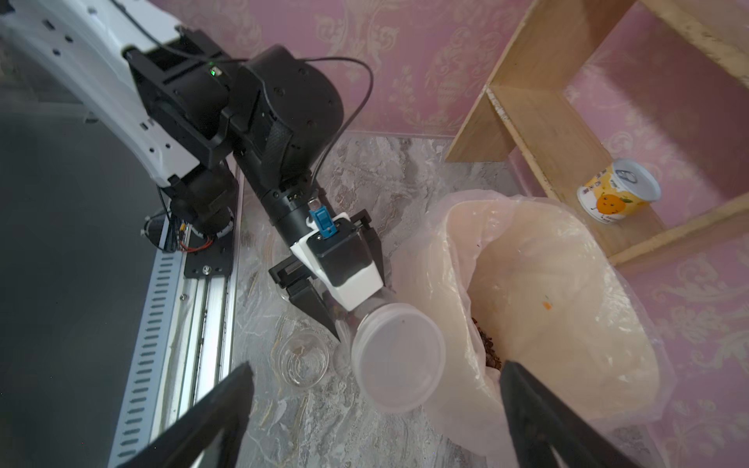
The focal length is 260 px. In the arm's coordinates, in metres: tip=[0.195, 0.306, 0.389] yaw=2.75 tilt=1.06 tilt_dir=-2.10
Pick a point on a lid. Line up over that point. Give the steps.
Lid: pixel (399, 342)
Going straight down, the gripper lands at: (317, 404)
Offset right in the picture ≈ 0.024 m
Offset up in the picture ≈ 0.022 m
Picture right, in the arm's axes = (cos(yaw), sin(yaw)) = (cos(2.75), sin(2.75)) = (-0.924, 0.382)
Picture up, in the arm's axes = (-sin(yaw), cos(yaw)) = (-0.382, -0.924)
Move = offset right × picture right + offset up × picture up = 0.024 × (-0.924, 0.382) + 0.022 × (-0.382, -0.924) = (-0.031, -0.011) m
Target = tip + move = (0.195, 0.306) + (-0.031, -0.011) = (0.164, 0.295) m
Length of the move = √((-0.031)² + (-0.011)²) = 0.033 m
Lined up before the move (within 0.02 m)? 0.033 ≥ 0.02, so no
